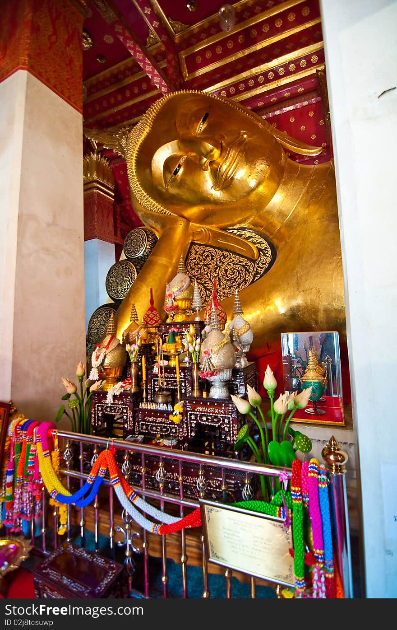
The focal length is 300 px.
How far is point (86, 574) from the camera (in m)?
1.057
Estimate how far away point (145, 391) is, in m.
1.701
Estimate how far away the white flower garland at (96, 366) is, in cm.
174.7
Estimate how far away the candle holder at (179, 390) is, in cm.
161.2
